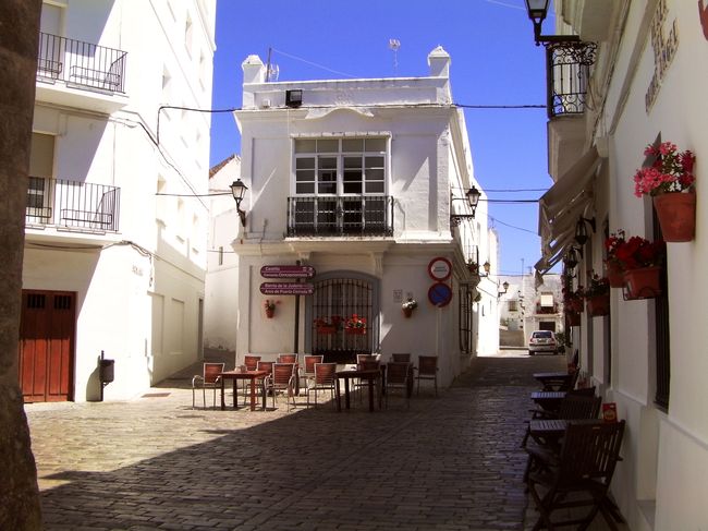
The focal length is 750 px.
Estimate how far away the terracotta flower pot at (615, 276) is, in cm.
571.9
